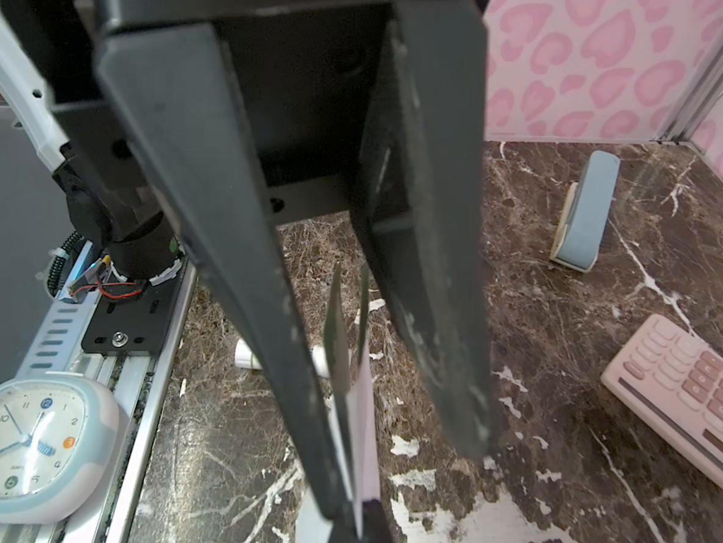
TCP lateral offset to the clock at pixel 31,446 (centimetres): 23.4 to the left
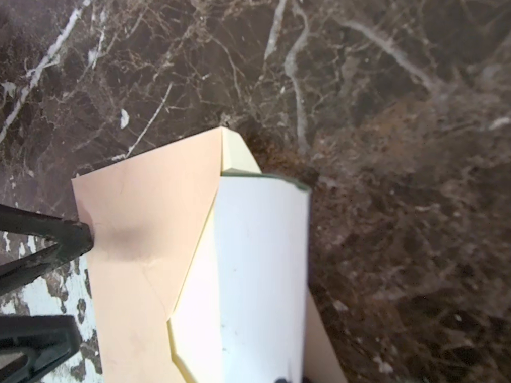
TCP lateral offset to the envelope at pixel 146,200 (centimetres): 6.5 to the left
